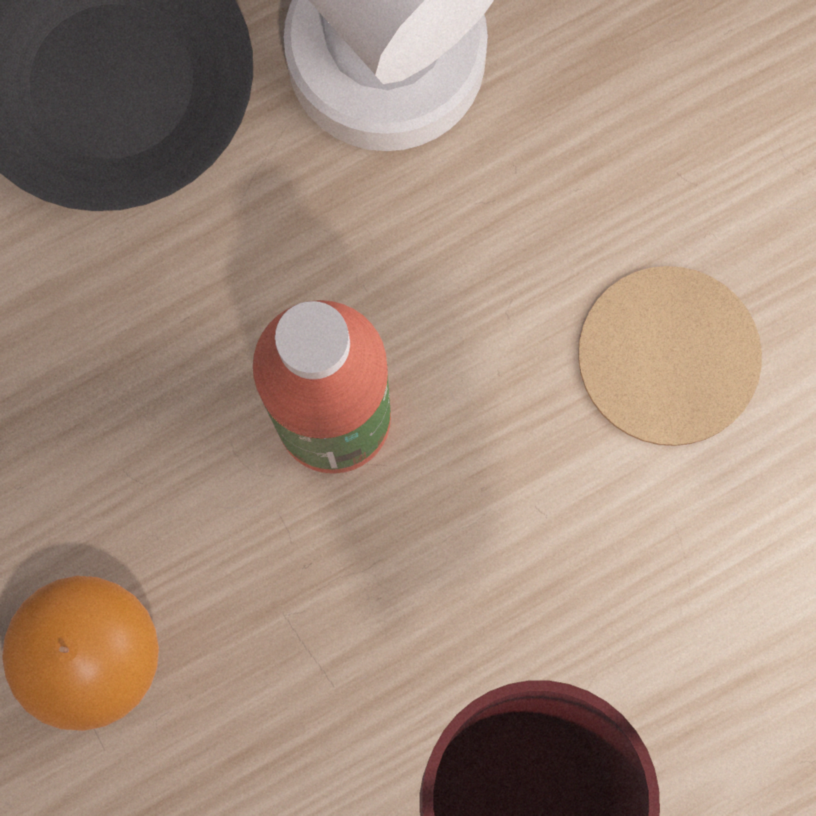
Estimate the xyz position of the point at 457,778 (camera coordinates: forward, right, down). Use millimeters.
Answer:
(555, 17, 125)

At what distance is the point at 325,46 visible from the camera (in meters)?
0.855

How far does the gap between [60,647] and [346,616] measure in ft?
0.496

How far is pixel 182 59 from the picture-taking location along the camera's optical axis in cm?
88.7

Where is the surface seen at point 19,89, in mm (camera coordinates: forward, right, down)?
(882, -208, -171)

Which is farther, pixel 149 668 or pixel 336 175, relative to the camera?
pixel 336 175

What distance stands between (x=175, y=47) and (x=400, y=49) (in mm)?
187

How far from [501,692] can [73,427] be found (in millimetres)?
448

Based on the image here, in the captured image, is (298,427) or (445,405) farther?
(445,405)

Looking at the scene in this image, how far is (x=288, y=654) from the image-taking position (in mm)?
833

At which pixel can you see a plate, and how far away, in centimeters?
(118, 96), 88.3 centimeters

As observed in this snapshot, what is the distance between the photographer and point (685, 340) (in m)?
0.857

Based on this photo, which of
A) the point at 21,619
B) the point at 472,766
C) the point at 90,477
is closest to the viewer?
the point at 472,766

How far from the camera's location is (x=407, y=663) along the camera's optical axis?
83.1 cm

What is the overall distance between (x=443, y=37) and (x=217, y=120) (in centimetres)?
14.9

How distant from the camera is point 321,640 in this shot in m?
0.834

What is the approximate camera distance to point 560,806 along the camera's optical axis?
0.553 metres

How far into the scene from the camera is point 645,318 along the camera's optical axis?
860mm

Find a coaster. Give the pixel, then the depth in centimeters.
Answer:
[670, 356], 85.6 centimeters
